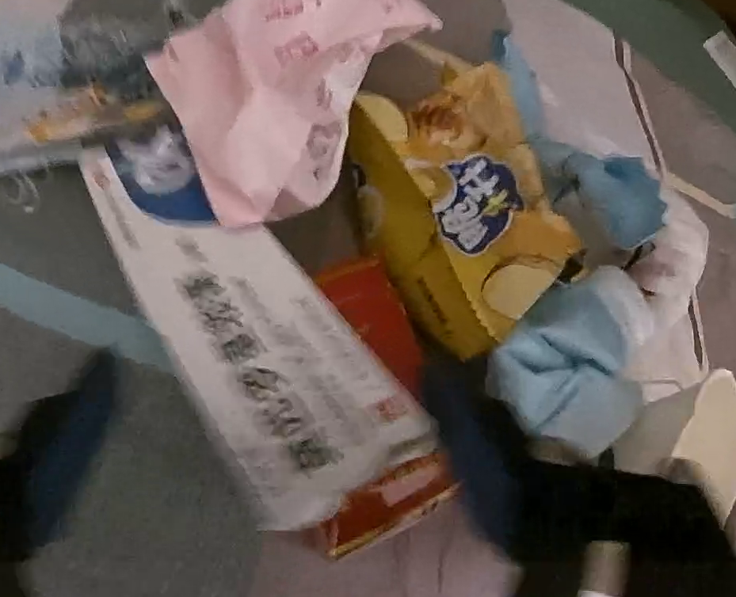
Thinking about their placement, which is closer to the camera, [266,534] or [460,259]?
[266,534]

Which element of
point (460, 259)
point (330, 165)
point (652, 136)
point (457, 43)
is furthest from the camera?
point (652, 136)

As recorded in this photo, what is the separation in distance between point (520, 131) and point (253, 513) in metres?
0.167

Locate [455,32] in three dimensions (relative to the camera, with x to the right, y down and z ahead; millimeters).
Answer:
(65, -172, 285)

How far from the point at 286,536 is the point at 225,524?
0.80 inches

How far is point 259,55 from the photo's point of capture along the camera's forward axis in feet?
0.428

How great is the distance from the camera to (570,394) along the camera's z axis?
13.4cm

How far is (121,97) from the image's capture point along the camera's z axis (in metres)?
0.159

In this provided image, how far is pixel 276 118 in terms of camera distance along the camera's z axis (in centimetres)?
12.6

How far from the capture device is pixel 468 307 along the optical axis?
15.2cm

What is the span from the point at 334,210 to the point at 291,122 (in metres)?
0.067

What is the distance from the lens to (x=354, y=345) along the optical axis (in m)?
0.111

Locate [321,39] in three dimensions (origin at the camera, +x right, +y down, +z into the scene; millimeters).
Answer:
(-13, -86, 147)

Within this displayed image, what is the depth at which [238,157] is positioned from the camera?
12.2cm

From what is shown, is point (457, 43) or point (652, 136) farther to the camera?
point (652, 136)

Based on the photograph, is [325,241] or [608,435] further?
[325,241]

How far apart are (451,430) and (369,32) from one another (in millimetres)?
135

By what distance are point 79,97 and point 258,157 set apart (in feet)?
0.312

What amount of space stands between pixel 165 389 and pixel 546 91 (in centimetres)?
29.9

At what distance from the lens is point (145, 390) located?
14.2 cm

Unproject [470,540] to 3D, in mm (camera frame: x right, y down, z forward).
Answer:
(43, 93, 169)

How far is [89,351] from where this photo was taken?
0.138 metres

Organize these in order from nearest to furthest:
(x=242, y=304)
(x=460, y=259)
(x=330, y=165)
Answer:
1. (x=242, y=304)
2. (x=330, y=165)
3. (x=460, y=259)
